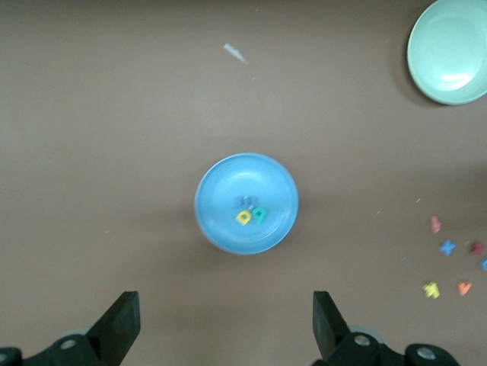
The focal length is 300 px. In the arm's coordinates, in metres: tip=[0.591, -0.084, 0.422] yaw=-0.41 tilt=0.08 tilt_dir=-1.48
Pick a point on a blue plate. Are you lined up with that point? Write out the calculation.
Blue plate: at (221, 229)
Spot straight below the gripper: (232, 185)
Gap right in the picture ~ -0.024 m
Gap up in the picture ~ -0.087 m
Picture right, in the arm's axes = (cos(yaw), sin(yaw)) = (cos(-0.41), sin(-0.41)) = (0.917, -0.399)
Picture up, in the arm's axes = (-sin(yaw), cos(yaw)) = (0.399, 0.917)
Move = gap right * picture right + gap up * picture up = -0.024 * (0.917, -0.399) + (-0.087) * (0.399, 0.917) = (-0.057, -0.070) m
New position = tip + move = (0.591, -0.084) + (-0.057, -0.070) = (0.534, -0.154) m
Length of the move = sqrt((-0.057)**2 + (-0.070)**2) = 0.090 m
Lined up (within 0.02 m)? 0.090 >= 0.02, so no
